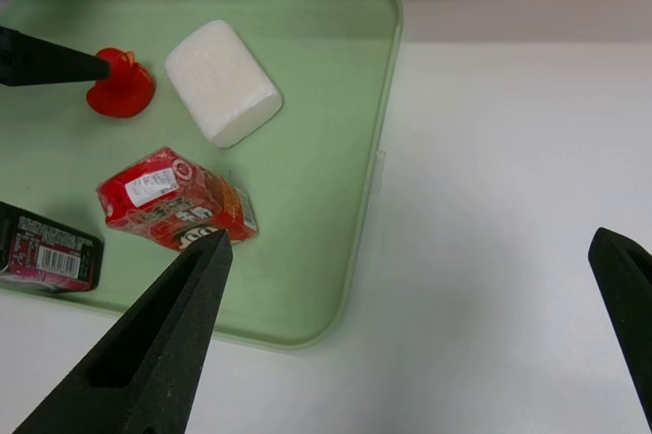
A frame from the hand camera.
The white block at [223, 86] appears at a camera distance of 32.6 centimeters.
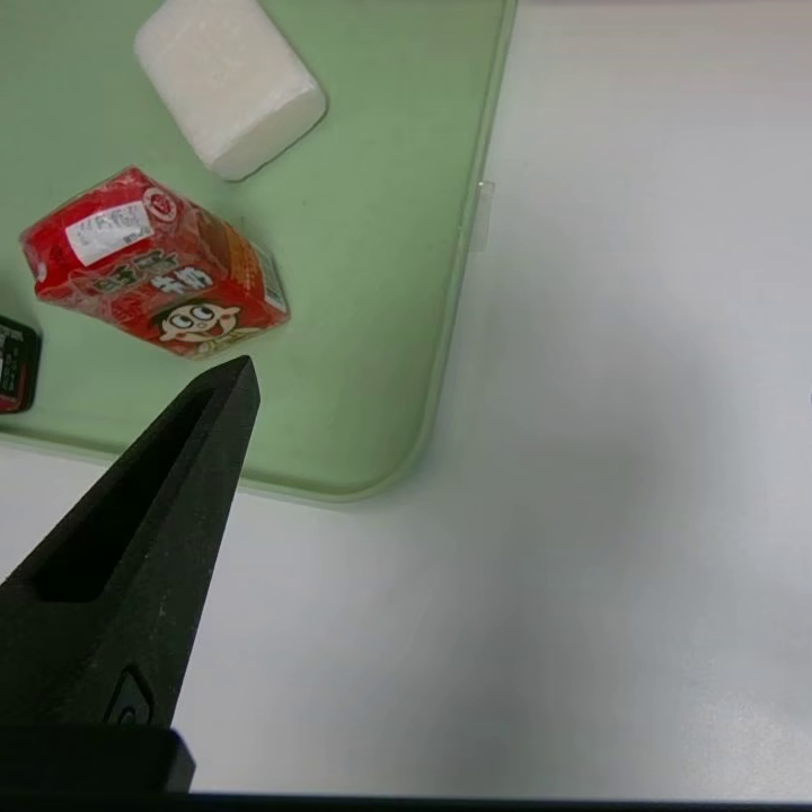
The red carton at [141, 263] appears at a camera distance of 23.6 centimeters.
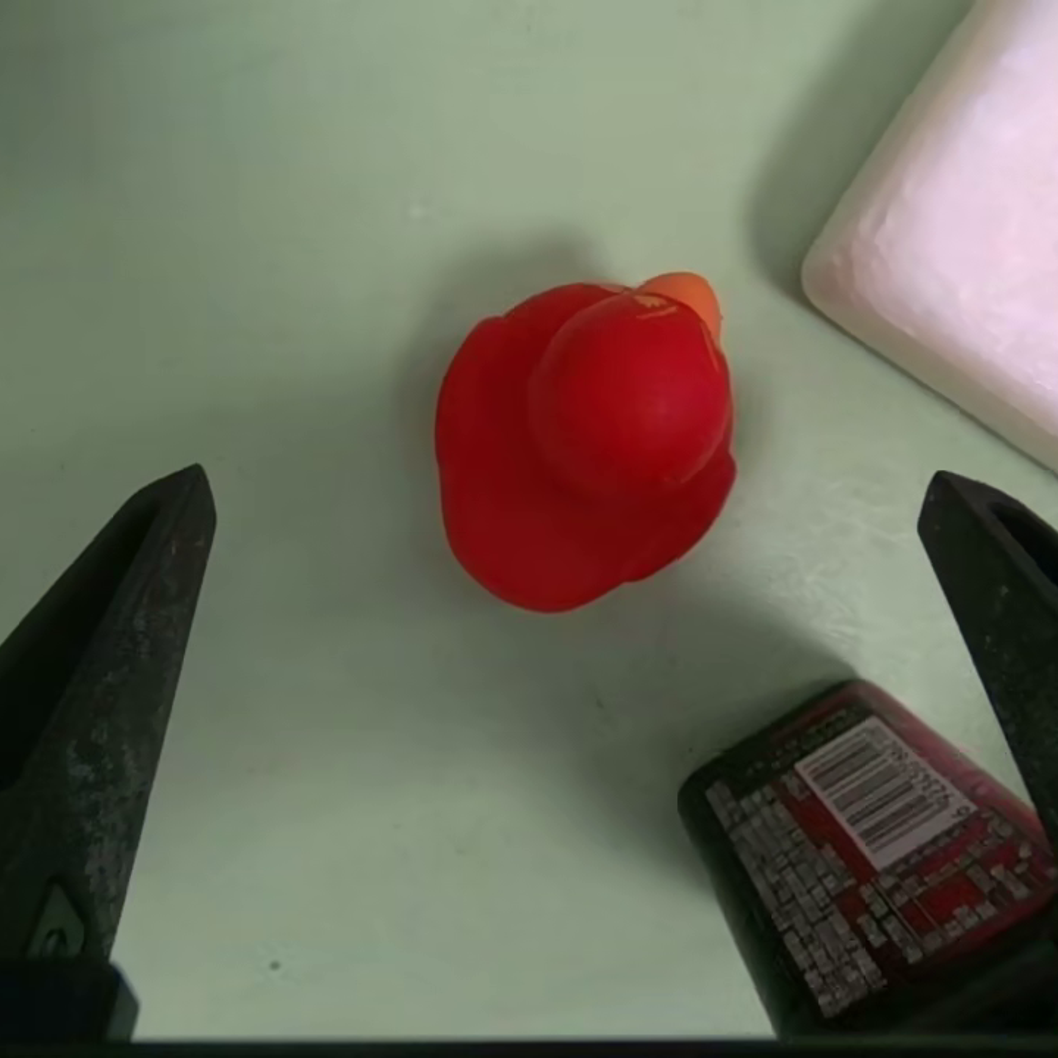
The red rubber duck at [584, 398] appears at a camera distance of 11.9 centimeters.
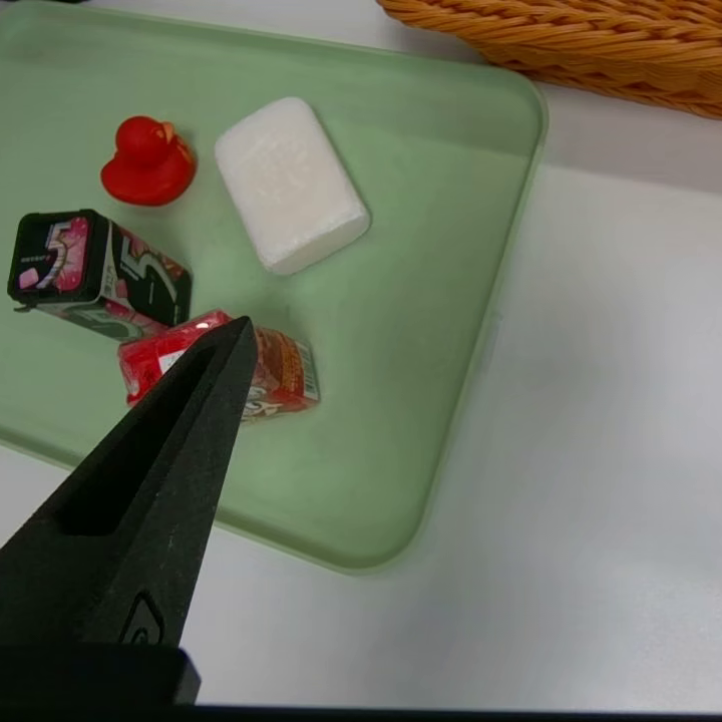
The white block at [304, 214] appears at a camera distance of 32.8 centimeters.
